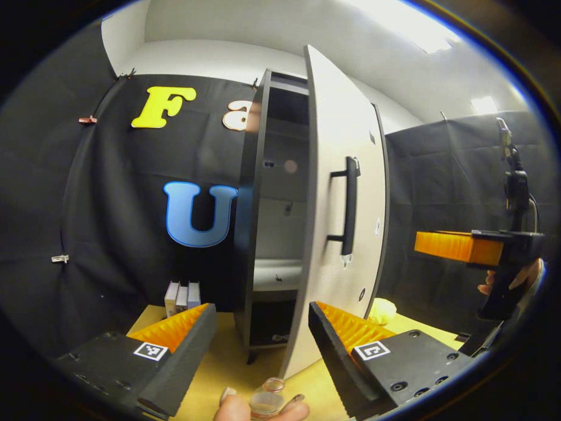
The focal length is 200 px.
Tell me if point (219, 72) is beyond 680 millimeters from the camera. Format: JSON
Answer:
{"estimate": true}
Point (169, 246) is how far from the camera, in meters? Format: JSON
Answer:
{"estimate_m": 0.719}
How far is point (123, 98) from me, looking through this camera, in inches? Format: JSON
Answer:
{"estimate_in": 25.3}
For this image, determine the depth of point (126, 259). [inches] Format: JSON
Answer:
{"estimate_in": 24.8}
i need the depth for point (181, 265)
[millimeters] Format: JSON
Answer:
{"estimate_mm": 730}
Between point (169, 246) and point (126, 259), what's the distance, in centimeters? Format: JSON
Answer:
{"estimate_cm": 22.0}
